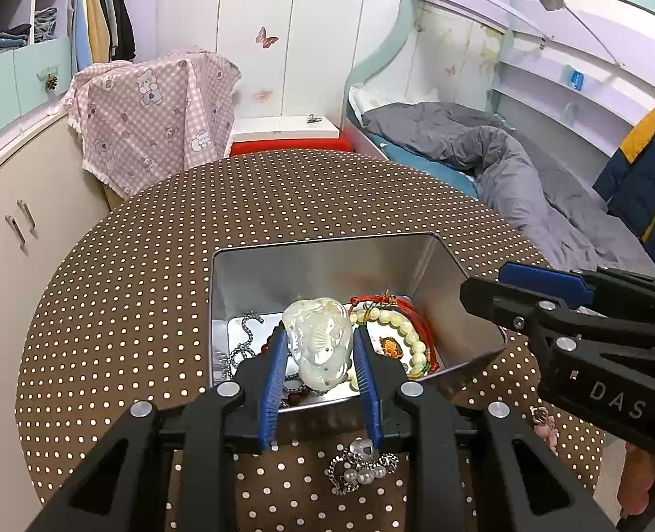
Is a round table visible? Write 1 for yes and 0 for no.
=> 1
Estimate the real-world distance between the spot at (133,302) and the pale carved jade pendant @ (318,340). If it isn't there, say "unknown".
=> about 16.8 centimeters
